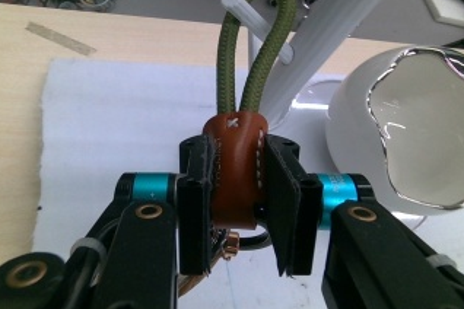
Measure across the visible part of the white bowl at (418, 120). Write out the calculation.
Actual size ~ 12.3 cm
Edges: (413, 47), (418, 213)
Apparent size = sqrt((418 - 413)**2 + (213 - 47)**2) = 166 px
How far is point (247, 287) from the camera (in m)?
0.237
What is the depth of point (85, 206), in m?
0.231
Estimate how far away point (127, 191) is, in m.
0.081
